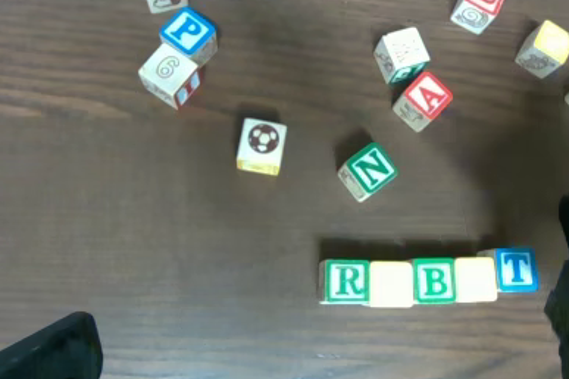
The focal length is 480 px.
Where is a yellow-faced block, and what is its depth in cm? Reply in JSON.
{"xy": [390, 273], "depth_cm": 32.2}
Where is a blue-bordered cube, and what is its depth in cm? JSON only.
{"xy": [187, 33], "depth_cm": 34.0}
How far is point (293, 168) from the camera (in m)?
0.359
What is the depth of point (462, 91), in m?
0.399
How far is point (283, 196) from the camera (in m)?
0.353
